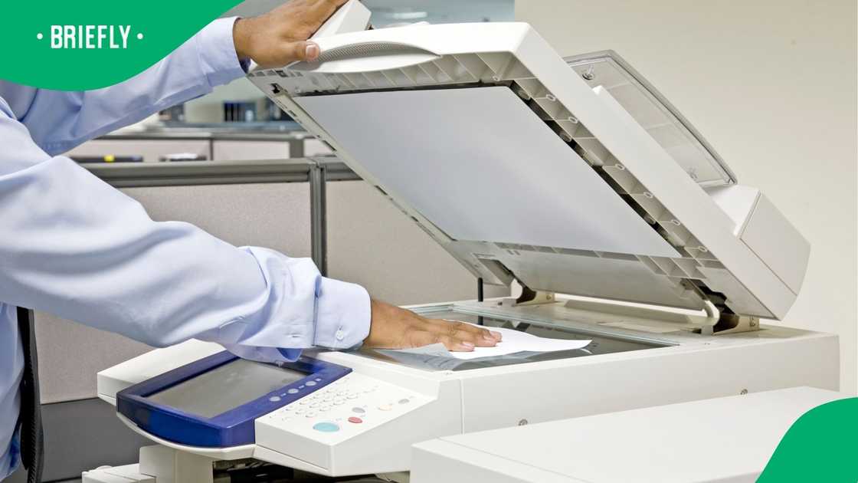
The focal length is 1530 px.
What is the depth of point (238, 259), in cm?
197.1
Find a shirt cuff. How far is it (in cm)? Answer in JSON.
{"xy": [341, 314], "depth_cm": 208.0}
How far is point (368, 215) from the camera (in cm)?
331.1
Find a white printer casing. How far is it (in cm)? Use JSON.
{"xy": [541, 229], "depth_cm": 225.4}
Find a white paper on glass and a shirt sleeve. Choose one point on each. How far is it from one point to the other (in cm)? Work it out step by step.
White paper on glass: pixel (502, 346), depth: about 217.7 cm
Shirt sleeve: pixel (134, 93), depth: about 241.8 cm
Gap across the image: about 69.0 cm
Depth gap = 241.8 - 217.7 = 24.1 cm
Straight-line distance = sqrt(gap across the image^2 + depth gap^2) = sqrt(69.0^2 + 24.1^2) = 73.1 cm
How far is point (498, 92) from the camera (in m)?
1.92
